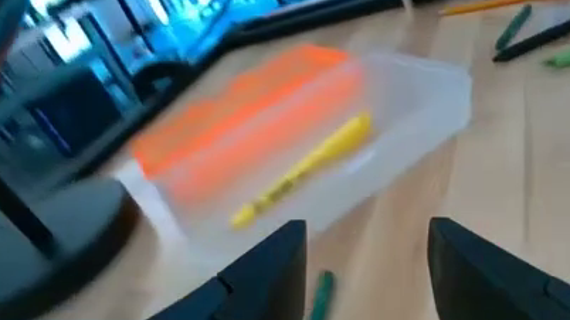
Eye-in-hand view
(1) Please report the left/right offset of the box @ (x=298, y=143) from the gripper.
Solution: Left by 0.036 meters
(2) What's the remaining forward stroke to the box @ (x=298, y=143)?
Solution: 0.270 meters
